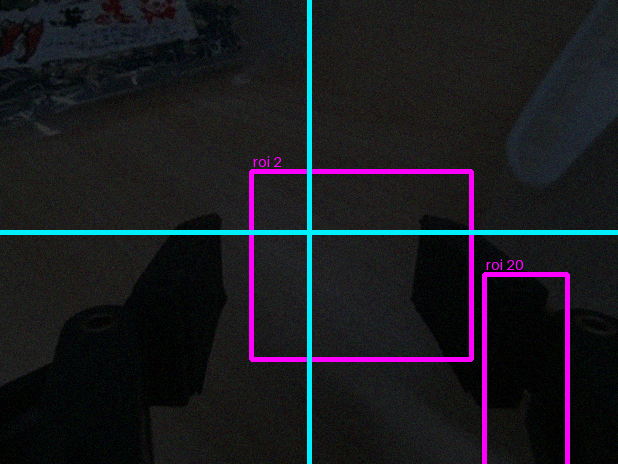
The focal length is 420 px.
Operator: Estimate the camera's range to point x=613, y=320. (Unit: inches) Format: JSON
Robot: {"result_in": 2.8}
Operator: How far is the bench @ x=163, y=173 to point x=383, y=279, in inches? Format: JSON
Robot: {"result_in": 4.3}
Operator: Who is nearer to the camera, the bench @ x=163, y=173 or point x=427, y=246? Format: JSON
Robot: {"result": "point x=427, y=246"}
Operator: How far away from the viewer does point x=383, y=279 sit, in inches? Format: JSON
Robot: {"result_in": 6.4}
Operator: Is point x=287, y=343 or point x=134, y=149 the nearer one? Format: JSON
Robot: {"result": "point x=287, y=343"}
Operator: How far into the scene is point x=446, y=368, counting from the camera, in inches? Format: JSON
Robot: {"result_in": 5.6}
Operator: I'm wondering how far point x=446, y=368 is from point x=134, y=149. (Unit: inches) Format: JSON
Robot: {"result_in": 6.5}
